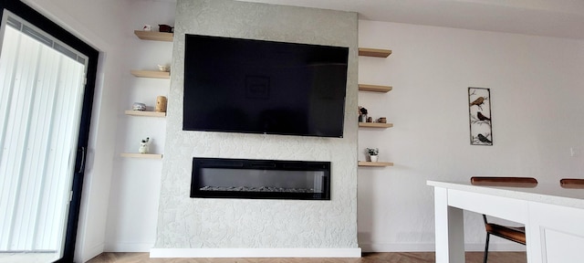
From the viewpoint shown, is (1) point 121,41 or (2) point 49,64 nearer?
(2) point 49,64

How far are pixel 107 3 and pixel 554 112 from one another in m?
5.19

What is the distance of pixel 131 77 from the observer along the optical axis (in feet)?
9.43

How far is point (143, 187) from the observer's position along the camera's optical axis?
9.10 ft

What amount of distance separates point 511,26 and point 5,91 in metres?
4.79

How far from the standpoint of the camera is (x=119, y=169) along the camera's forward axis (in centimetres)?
276

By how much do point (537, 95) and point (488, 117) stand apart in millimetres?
767

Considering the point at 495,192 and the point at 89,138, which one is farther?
the point at 89,138

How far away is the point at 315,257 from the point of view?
8.73 ft

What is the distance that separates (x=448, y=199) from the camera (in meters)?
1.59

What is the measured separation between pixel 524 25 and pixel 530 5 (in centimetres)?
42

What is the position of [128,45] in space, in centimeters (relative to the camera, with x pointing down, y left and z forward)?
(-92, 174, 290)

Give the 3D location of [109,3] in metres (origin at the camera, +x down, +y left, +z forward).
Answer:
(-1.23, 1.75, 2.62)

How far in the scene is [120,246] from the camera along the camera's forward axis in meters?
2.68

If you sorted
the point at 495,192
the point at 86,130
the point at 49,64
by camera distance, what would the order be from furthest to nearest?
the point at 86,130 → the point at 49,64 → the point at 495,192

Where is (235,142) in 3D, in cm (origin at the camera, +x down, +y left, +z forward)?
(11, 57, 275)

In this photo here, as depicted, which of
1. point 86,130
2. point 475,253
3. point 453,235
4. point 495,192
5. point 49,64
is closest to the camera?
point 495,192

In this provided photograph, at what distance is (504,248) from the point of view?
3123 mm

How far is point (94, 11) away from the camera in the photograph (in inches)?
94.2

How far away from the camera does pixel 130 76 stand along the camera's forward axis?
2.87 m

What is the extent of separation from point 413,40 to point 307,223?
8.12 ft

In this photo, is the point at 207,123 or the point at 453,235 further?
the point at 207,123

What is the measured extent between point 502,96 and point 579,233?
2983 mm
